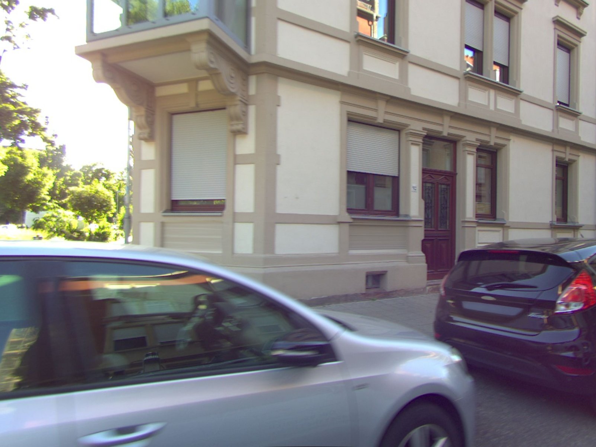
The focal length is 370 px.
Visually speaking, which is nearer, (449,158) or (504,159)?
(449,158)

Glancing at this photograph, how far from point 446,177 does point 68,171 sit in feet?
131

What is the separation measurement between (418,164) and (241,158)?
153 inches

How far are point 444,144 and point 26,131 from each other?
53.0 ft

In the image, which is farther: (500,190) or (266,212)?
(500,190)

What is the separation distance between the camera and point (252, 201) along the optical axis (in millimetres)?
6152

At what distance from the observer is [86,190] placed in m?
28.5

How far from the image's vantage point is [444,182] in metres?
8.60

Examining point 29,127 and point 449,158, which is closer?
point 449,158

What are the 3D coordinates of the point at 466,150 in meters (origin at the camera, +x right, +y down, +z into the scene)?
(4.01, -1.68, 8.61)

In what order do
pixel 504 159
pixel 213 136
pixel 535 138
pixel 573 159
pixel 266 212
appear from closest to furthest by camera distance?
pixel 266 212 → pixel 213 136 → pixel 504 159 → pixel 535 138 → pixel 573 159

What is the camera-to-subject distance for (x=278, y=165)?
6.26m

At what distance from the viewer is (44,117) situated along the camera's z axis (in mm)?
16617

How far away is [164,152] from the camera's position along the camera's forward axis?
272 inches

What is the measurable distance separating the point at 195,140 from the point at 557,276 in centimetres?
587

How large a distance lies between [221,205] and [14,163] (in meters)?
28.0

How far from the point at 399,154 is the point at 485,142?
3.06 metres

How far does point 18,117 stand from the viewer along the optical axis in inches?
583

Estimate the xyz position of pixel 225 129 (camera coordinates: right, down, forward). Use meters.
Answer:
(-1.23, -1.54, 6.33)

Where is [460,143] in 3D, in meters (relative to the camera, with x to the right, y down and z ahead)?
(3.85, -1.81, 8.53)

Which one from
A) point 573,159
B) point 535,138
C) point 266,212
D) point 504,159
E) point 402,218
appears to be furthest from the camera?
point 573,159

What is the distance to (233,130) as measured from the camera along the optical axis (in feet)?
20.6

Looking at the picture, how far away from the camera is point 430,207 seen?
8.29m
